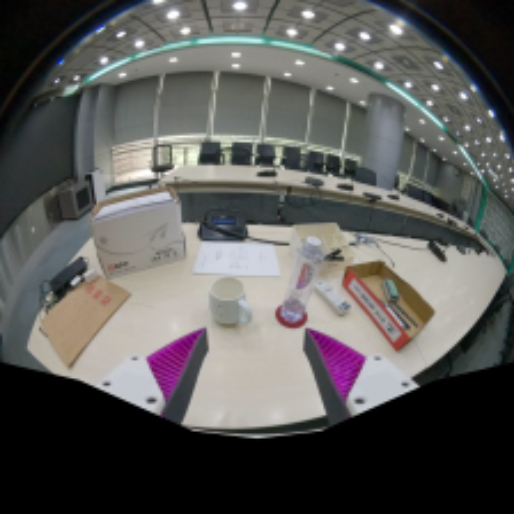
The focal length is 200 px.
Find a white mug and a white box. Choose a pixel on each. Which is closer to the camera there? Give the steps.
White mug: at (228, 301), depth ≈ 43.0 cm
White box: at (138, 230), depth ≈ 53.7 cm
Comparison: 43.0 < 53.7
Closer to the camera: white mug
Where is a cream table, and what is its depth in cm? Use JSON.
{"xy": [253, 368], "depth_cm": 39.4}
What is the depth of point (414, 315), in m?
0.538
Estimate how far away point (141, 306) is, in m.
0.490
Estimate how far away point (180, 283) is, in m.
0.592
